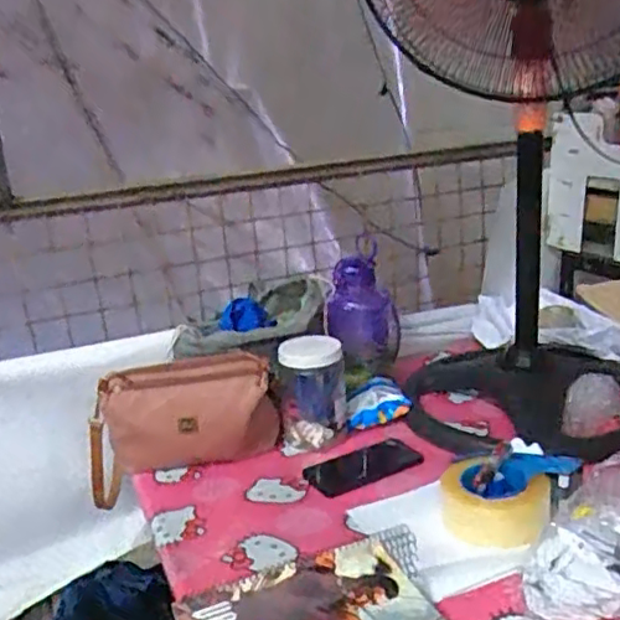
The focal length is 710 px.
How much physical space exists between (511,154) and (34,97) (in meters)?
0.943

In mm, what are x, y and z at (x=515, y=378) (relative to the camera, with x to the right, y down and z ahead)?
(334, 112, 1141)

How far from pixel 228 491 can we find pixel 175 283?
407 mm

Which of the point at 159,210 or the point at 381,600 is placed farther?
the point at 159,210

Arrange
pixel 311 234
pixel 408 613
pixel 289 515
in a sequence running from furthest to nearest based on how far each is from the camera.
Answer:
pixel 311 234, pixel 289 515, pixel 408 613

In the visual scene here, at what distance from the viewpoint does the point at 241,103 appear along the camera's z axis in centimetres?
176.0

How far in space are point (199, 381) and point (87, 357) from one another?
9.20 inches

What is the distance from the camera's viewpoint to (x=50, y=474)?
1138mm

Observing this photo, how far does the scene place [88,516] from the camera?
3.771 ft

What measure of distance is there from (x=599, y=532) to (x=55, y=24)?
1516 millimetres

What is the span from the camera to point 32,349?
110.9cm

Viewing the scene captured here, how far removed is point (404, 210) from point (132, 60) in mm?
723

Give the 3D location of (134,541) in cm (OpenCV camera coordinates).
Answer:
(-28.9, 38.2, 116.9)

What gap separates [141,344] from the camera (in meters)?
1.152

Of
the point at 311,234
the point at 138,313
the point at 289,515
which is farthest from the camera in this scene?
the point at 311,234

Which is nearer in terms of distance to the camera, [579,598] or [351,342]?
[579,598]

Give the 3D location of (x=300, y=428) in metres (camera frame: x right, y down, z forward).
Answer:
(-0.014, 0.179, 1.065)

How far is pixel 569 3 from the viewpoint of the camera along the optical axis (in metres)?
0.716

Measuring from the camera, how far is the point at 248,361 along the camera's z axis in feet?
3.381

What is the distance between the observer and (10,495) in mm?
1121

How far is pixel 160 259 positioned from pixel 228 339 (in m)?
0.229

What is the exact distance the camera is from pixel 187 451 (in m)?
1.012

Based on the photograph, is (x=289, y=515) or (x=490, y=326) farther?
(x=490, y=326)
